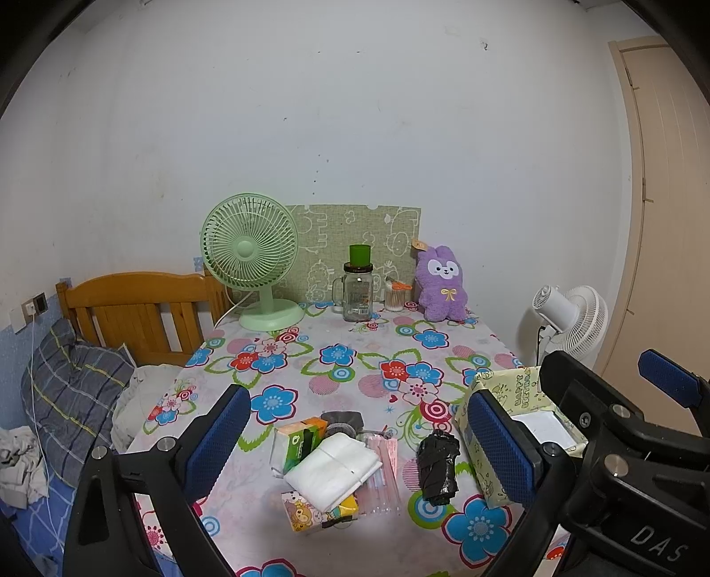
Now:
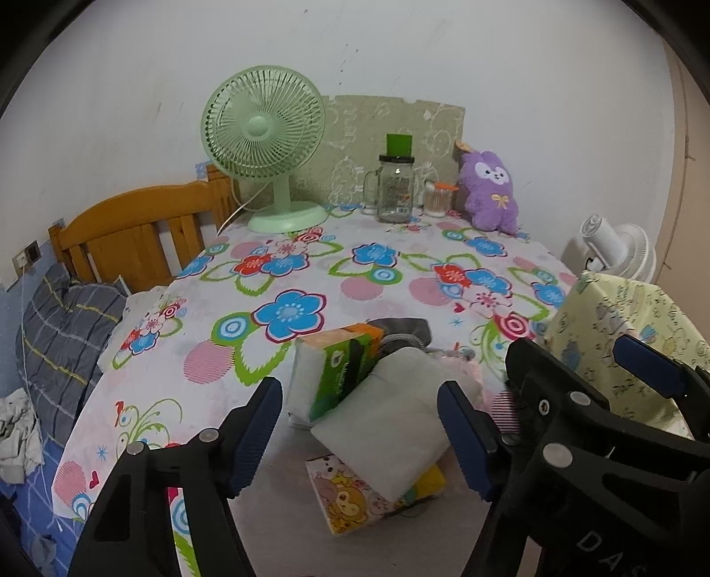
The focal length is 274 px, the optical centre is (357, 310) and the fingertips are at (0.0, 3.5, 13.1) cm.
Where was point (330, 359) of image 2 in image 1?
[292, 440]
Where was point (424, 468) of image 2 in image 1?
[342, 496]
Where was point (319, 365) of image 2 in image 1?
[286, 443]
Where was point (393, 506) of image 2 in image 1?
[326, 518]
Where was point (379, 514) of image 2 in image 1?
[318, 521]
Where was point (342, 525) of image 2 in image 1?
[298, 526]
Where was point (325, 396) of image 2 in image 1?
[290, 459]
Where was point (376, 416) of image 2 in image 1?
[317, 469]
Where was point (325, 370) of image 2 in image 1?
[289, 446]
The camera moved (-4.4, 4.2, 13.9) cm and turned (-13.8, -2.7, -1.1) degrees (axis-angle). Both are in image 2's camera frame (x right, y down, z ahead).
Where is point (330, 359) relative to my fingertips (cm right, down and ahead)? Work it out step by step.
In image 1: (292, 440)
Lens distortion: too large to triangulate
Depth ≈ 15.1 cm
Right of the camera = (x − centre x) × depth / focal length = (330 − 357) × 15.1 / 274 = -1.5 cm
Down from the camera = (y − centre y) × depth / focal length = (359 − 310) × 15.1 / 274 = 2.7 cm
From the fingertips = (right, down, depth) − fingertips = (-1.5, 2.7, 15.1) − (0.0, 3.5, 13.1) = (-1.5, -0.8, 2.0) cm
Between the fingers? no
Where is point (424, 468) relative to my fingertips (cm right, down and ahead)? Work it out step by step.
In image 1: (342, 496)
Lens distortion: too large to triangulate
Depth ≈ 12.7 cm
Right of the camera ≈ 3.6 cm
Down from the camera ≈ 8.5 cm
From the fingertips = (right, down, depth) − fingertips = (3.6, 8.5, 12.7) − (0.0, 3.5, 13.1) = (3.6, 5.0, -0.4) cm
Between the fingers? no
